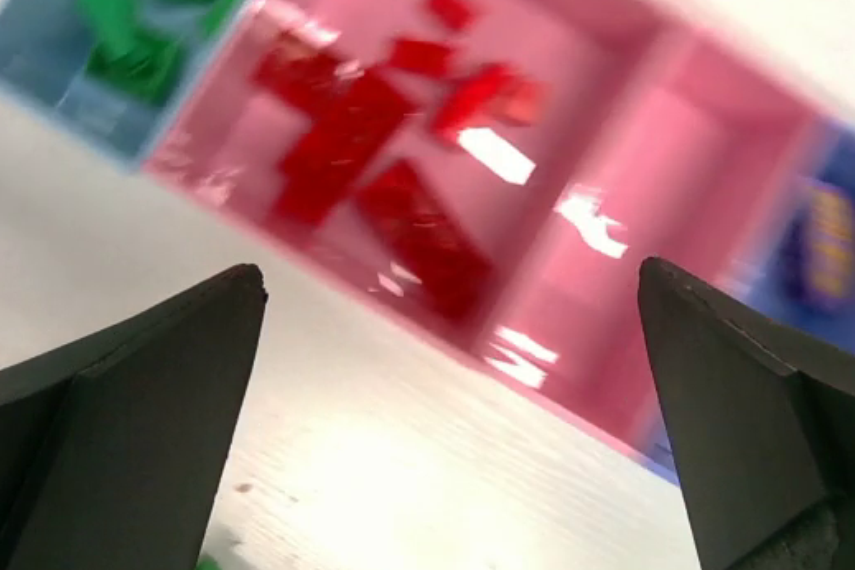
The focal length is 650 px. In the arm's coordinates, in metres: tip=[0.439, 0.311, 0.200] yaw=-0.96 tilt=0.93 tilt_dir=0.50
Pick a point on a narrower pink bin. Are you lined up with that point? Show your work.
Narrower pink bin: at (684, 178)
Spot straight below the gripper: (415, 247)
Error right in the picture ≈ 0.139 m
Error up in the picture ≈ 0.032 m
Picture right, in the arm's axes = (cos(yaw), sin(yaw)) = (cos(-0.96), sin(-0.96)) = (0.574, -0.819)
Picture up, in the arm's axes = (-sin(yaw), cos(yaw)) = (0.819, 0.574)
Move = error right × picture right + error up × picture up = 0.139 × (0.574, -0.819) + 0.032 × (0.819, 0.574) = (0.106, -0.095) m
Goal = tip + move = (0.439, 0.311) + (0.106, -0.095) = (0.545, 0.216) m
Length of the move = √(0.106² + (-0.095)²) = 0.142 m
Lined up (within 0.02 m)? 0.142 ≥ 0.02, so no
